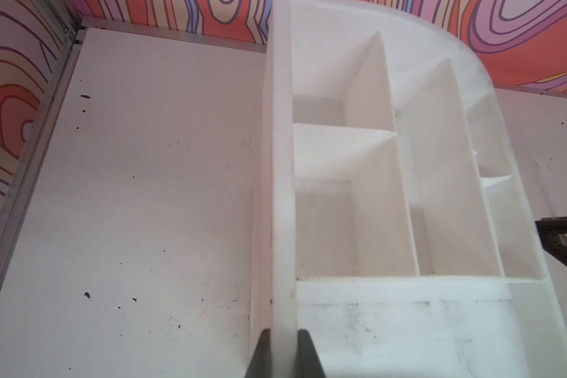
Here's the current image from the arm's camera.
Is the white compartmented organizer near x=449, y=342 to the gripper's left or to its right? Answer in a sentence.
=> The white compartmented organizer near x=449, y=342 lies to the gripper's right.
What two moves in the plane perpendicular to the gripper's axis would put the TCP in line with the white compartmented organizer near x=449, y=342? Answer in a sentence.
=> The alignment correction needed for the white compartmented organizer near x=449, y=342 in the tool frame is 9.5 centimetres to the right and 4.5 centimetres down.
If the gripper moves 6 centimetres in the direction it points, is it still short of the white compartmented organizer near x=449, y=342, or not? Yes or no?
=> no
